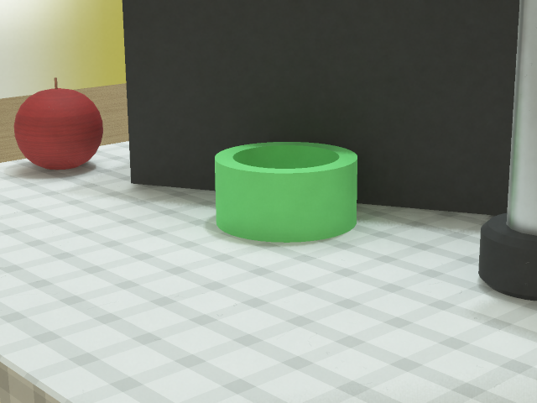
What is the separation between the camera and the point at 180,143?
76.9 centimetres

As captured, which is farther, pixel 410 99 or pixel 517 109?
pixel 410 99

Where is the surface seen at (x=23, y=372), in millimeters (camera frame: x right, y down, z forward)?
(-117, 81, 455)

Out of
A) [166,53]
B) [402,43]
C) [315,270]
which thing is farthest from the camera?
[166,53]

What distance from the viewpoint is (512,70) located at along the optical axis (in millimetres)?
664

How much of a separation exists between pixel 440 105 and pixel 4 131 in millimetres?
4052

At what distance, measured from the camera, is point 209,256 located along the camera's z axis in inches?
24.29

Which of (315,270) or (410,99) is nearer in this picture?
(315,270)

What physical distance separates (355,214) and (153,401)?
289mm

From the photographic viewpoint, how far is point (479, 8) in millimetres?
661

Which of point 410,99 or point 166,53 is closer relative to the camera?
point 410,99

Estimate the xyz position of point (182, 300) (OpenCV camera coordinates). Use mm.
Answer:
(-49, 56, 543)

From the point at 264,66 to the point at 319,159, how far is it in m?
0.08

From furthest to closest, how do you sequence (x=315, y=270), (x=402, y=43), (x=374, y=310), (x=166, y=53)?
(x=166, y=53) > (x=402, y=43) > (x=315, y=270) > (x=374, y=310)

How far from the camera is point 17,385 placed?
46.0cm

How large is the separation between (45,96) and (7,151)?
11.042ft

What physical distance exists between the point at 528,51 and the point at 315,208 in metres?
0.19

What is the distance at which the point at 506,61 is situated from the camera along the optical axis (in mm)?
664

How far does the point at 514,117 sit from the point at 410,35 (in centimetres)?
16.4

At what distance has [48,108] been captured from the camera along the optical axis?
81.6cm

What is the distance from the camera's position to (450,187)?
70.0 cm

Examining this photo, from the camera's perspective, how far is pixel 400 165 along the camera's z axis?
0.71m

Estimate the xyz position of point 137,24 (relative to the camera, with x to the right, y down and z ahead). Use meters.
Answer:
(-0.104, -0.140, 0.756)
